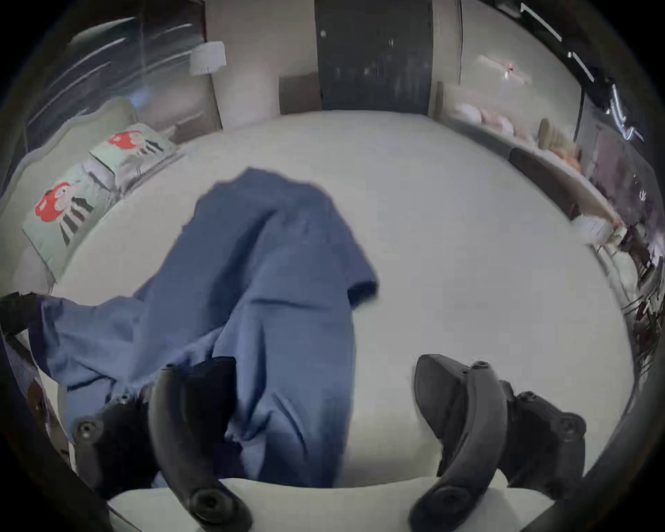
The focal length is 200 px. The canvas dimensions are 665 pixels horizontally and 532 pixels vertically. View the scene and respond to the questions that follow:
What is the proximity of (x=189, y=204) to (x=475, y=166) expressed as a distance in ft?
1.94

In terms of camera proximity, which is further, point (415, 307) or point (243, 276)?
point (243, 276)

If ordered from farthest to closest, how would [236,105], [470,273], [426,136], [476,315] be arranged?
[236,105]
[426,136]
[470,273]
[476,315]

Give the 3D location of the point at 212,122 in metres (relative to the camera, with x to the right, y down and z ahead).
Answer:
(-1.451, -1.746, 1.664)

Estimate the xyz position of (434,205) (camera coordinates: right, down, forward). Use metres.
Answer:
(0.130, -0.078, 0.224)

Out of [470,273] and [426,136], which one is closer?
[470,273]

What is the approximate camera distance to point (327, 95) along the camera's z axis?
182.7 centimetres

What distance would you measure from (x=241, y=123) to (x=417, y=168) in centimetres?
265.4

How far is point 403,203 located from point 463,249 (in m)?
0.09

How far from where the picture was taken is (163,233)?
0.22 meters

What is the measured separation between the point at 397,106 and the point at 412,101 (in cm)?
23.4

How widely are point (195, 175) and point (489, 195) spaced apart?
599 mm

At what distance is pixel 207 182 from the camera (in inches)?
12.30

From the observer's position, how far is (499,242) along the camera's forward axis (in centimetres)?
18.0

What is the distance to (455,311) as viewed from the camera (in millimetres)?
132

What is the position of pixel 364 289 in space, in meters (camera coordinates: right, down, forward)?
(0.031, 0.022, 0.187)

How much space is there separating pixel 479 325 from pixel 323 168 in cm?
30.4

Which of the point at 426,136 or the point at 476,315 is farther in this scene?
the point at 426,136

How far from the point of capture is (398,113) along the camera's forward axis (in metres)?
0.86

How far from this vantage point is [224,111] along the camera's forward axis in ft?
5.71

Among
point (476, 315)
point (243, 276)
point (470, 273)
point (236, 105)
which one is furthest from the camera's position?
point (236, 105)

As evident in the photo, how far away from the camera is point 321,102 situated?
1346 millimetres

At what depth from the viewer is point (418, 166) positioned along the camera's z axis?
12.09 inches
